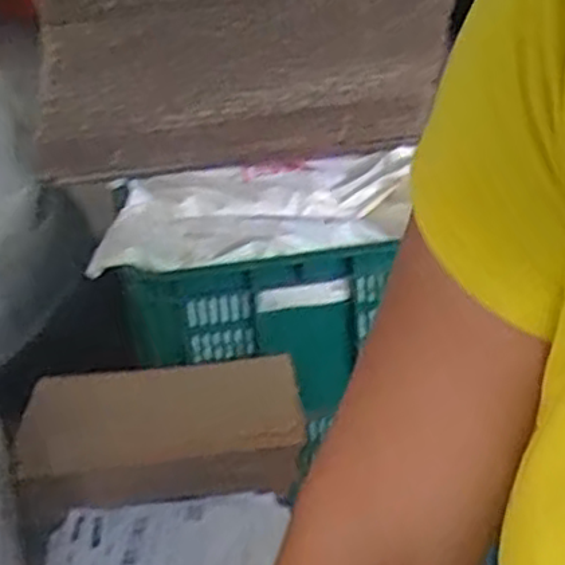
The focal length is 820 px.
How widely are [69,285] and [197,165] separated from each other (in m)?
0.22

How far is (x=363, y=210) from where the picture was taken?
956mm

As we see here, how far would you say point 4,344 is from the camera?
1.03m

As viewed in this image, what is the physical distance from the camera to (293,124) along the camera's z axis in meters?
1.05

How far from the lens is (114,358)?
109.6cm

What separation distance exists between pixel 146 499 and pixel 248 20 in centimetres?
56.3

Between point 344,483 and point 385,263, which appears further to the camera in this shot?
point 385,263

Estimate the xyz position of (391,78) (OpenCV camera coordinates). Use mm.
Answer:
(140, -262, 1050)

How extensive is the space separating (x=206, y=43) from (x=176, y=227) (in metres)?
0.24

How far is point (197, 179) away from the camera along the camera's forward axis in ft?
3.32

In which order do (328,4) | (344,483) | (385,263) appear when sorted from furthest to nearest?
(328,4)
(385,263)
(344,483)

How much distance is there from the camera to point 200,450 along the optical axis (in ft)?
2.44

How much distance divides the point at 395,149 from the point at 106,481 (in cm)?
55.4

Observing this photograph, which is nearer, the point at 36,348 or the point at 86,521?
the point at 86,521

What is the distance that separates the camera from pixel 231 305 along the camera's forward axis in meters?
0.85

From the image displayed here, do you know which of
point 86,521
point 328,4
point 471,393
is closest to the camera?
point 471,393

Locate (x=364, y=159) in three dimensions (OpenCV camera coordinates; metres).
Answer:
(0.105, -0.158, 1.051)

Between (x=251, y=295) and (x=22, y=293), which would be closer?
(x=251, y=295)

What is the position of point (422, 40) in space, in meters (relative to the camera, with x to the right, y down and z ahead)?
(0.178, -0.308, 1.039)

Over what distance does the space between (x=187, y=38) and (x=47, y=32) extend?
0.16 m

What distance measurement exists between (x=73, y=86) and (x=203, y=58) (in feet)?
0.52

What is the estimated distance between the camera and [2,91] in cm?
128.5

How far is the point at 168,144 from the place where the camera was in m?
1.03
